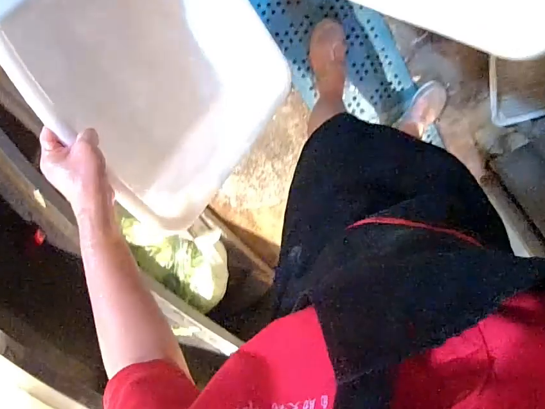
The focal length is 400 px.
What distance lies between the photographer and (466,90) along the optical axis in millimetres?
1040

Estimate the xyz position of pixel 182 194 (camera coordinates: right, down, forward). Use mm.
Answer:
(-121, -12, 517)

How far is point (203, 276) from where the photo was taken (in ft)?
3.49

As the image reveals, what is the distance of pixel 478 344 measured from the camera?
0.602 feet

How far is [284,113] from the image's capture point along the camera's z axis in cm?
112.2

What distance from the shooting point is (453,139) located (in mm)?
1089

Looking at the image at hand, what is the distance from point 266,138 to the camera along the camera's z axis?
1172mm

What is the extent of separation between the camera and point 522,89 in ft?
3.08

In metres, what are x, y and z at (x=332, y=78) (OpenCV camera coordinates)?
(0.144, -0.320, 0.965)

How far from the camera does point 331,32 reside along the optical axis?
36.32 inches

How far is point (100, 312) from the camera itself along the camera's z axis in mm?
351
